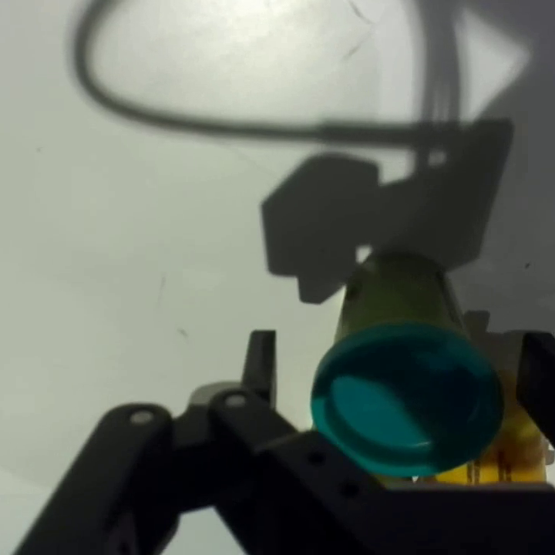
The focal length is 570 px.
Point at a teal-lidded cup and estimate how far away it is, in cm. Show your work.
Pixel: (405, 391)
Edges: (312, 413), (466, 334)
Size in pixels = sqrt((466 - 312)^2 + (413 - 334)^2) = 173 px
True size: about 4.7 cm
Distance from the camera = focal length * true size / size in pixels = 570 * 4.7 / 173 = 15.5 cm
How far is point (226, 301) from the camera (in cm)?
21.0
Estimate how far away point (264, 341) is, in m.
0.149
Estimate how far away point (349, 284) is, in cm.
19.6
